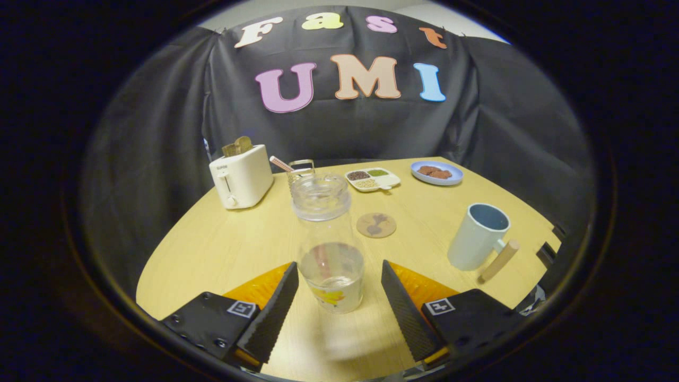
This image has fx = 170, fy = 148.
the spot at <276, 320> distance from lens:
0.073 meters
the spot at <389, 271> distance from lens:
0.124 meters
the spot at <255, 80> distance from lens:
0.574 meters
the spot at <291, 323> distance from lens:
0.165 meters
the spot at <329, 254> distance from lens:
0.124 meters
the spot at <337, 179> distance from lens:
0.116 meters
